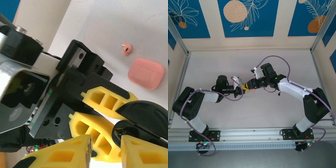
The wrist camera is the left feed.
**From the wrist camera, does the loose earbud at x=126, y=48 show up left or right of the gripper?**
right

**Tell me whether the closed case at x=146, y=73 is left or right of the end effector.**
right

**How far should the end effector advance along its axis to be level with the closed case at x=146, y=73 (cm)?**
14.9 cm

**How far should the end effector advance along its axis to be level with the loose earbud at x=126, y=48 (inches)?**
8.5 in

